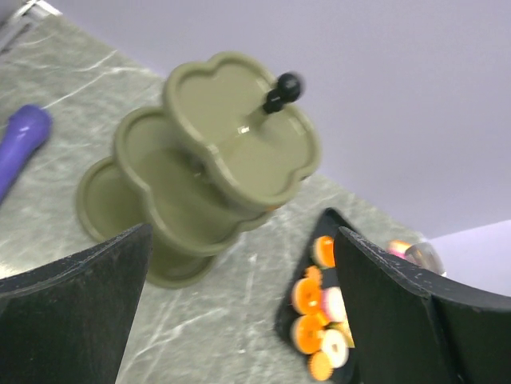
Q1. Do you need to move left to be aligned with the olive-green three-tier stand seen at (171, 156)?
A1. Yep.

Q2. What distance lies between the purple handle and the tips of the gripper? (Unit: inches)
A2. 16.6in.

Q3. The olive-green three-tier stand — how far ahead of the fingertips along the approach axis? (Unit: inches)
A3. 8.7in.

